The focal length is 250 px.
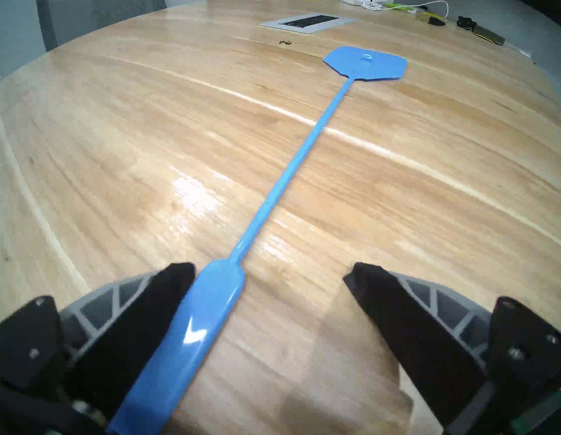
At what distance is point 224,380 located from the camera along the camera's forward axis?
0.301 ft

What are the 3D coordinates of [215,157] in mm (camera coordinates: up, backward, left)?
(44, -174, 47)

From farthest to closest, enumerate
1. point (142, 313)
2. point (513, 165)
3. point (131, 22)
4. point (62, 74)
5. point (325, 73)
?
point (131, 22)
point (62, 74)
point (325, 73)
point (513, 165)
point (142, 313)

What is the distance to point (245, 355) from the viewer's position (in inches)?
3.86

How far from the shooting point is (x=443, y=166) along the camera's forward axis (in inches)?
6.94

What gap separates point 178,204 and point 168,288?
68mm

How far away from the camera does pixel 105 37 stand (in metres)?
0.437

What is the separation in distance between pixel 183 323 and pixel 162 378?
21 mm

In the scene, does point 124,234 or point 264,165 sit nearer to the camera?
point 124,234

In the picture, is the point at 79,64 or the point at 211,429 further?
the point at 79,64

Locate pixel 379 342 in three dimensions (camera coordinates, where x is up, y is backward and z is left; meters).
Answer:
(-0.054, -0.102, -0.043)

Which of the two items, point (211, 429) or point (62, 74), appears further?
point (62, 74)

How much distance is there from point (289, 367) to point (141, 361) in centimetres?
5.6

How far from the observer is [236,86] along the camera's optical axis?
0.818 feet

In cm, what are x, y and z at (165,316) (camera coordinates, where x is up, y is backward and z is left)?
(-3.8, -8.9, 4.3)

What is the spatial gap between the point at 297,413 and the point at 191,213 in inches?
4.38

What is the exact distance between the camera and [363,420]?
8.4 centimetres

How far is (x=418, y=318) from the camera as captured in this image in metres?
0.072

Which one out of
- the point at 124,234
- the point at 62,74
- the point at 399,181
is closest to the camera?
the point at 124,234

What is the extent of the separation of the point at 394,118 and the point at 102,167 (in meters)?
0.251

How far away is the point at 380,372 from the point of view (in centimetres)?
9.5

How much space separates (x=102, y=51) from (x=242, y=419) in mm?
564

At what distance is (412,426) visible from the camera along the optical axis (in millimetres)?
81
